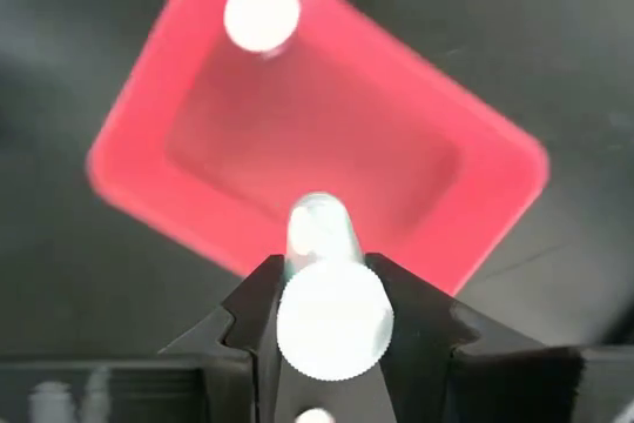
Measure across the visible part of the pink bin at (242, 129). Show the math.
Actual size ≈ 18.6 cm
Edge pixels: (141, 55), (490, 248)
Apparent size = √((490 − 141)² + (248 − 55)²) = 399 px
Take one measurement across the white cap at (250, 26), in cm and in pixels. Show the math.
Actual size ≈ 3.2 cm
Edge pixels: (224, 26), (296, 26)
Apparent size = 296 − 224 = 72 px
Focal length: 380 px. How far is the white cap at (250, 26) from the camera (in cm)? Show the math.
Distance from the camera = focal length × actual size ÷ apparent size = 380 × 3.2 ÷ 72 = 16.9 cm
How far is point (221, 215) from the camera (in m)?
0.23
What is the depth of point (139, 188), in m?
0.20
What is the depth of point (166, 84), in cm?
19.9
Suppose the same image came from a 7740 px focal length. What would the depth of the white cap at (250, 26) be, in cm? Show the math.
Distance from the camera = focal length × actual size ÷ apparent size = 7740 × 3.2 ÷ 72 = 344.0 cm
